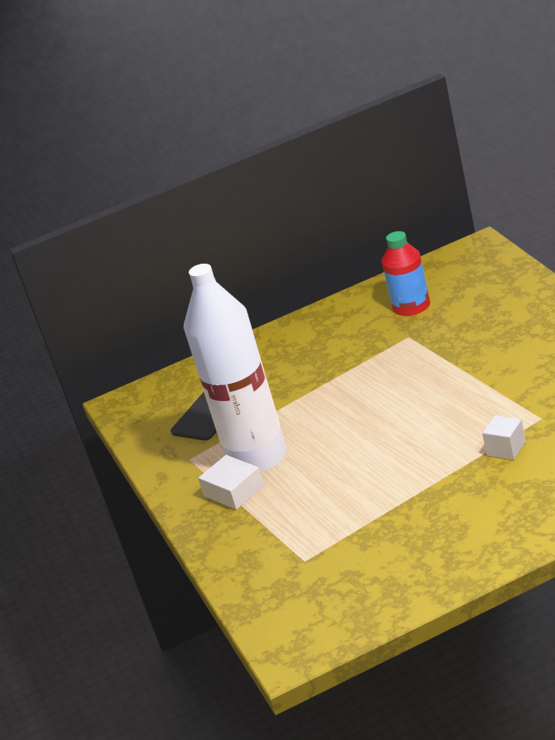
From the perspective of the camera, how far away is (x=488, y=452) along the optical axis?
2.13 metres

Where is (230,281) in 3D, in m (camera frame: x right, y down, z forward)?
(-0.076, -0.145, 2.601)

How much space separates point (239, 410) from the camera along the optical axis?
2170 mm

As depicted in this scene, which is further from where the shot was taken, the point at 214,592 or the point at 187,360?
the point at 187,360

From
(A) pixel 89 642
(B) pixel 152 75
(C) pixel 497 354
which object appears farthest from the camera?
(B) pixel 152 75

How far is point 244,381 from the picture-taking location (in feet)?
7.05

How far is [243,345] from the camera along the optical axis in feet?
6.98

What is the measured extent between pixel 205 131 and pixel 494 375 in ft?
8.52

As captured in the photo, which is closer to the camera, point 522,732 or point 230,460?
point 230,460

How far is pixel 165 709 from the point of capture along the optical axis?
2760 mm

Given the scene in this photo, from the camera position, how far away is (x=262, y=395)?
85.86 inches

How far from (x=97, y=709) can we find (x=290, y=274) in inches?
33.16

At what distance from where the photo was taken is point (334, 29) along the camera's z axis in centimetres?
515.5

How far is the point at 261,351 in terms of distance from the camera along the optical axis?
2490 millimetres

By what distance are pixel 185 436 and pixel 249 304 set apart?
0.37 meters

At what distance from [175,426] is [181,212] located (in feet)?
1.20

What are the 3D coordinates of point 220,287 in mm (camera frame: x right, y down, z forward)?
(-75, -109, 2114)
